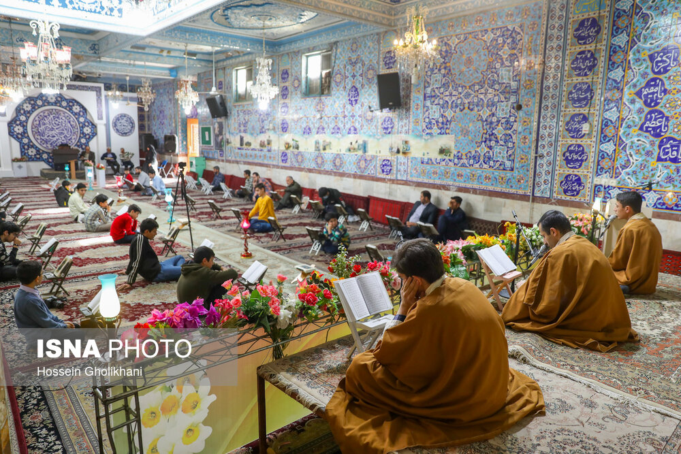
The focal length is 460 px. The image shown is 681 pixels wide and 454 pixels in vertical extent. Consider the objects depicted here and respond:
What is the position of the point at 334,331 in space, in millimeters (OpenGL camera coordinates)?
(-55, -890, -3934)

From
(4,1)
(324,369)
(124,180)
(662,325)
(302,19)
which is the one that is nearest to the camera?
(324,369)

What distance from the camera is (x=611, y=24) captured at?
6.76 m

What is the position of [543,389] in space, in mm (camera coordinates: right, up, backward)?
(1362, -1090, -3105)

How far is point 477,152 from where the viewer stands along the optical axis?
8.77 meters

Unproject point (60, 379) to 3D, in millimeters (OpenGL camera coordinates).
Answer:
(-2374, -1292, -3928)

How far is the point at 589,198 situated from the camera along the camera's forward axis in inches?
288

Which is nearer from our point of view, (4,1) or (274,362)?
(274,362)

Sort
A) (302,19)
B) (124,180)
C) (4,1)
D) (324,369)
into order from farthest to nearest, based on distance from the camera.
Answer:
1. (124,180)
2. (302,19)
3. (4,1)
4. (324,369)

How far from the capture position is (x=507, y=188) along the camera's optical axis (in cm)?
834

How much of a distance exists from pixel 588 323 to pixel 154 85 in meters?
22.0

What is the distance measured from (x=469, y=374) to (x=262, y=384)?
1.47 m

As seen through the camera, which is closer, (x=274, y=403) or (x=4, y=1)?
(x=274, y=403)

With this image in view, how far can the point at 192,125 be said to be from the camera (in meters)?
18.6

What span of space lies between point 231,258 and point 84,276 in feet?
7.08

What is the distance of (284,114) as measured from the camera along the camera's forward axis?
13484mm

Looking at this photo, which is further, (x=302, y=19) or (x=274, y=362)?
(x=302, y=19)

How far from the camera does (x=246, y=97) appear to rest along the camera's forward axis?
1518 centimetres

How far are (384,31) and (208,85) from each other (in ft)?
30.2

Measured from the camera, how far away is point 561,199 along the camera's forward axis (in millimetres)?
7629

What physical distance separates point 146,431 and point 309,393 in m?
1.02

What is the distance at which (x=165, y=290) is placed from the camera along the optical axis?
618 cm

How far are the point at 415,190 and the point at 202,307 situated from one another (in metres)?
7.40
